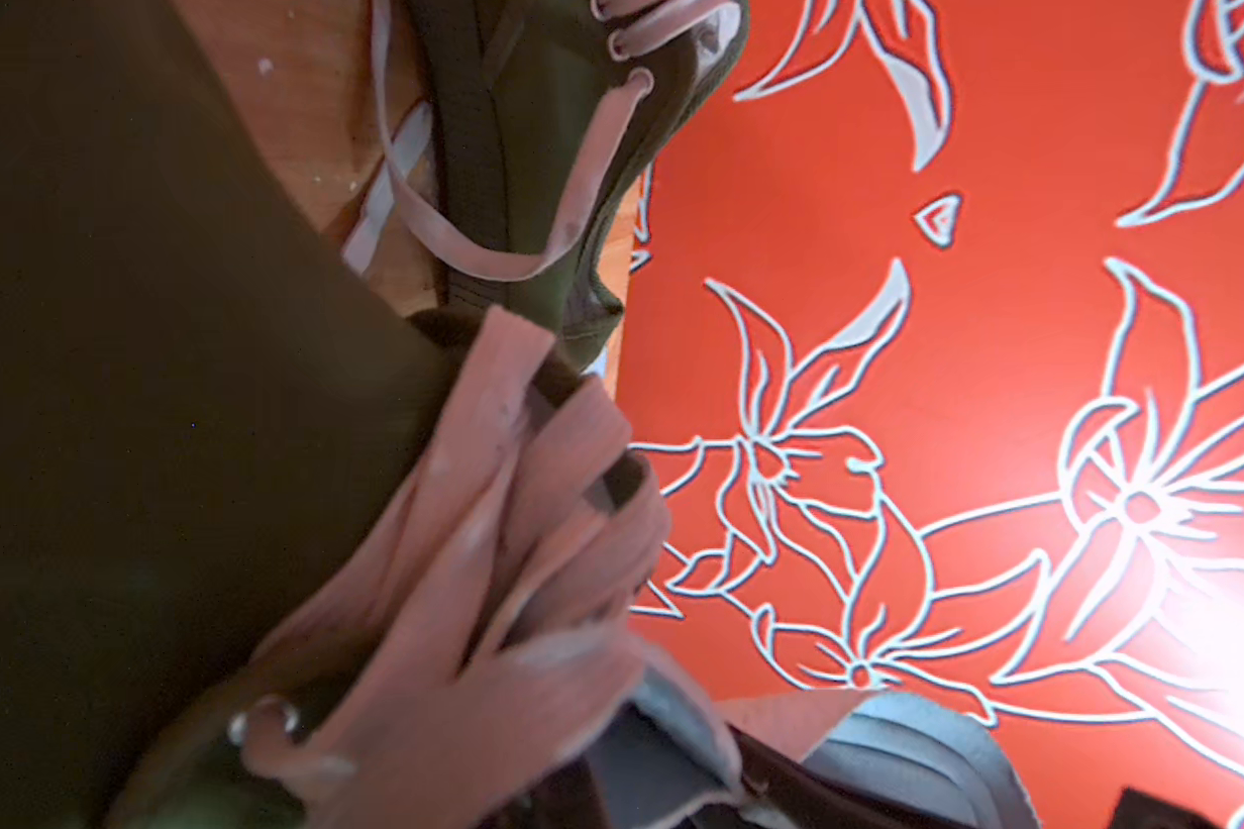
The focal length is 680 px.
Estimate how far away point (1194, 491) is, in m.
0.569
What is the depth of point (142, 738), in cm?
8.6
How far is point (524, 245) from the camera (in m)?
0.230
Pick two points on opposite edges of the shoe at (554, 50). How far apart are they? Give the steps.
Actual size ≈ 10.8 cm
Opposite edges: (427, 61), (745, 34)
Size in pixels = √((745 − 427)² + (61 − 34)²) = 319 px
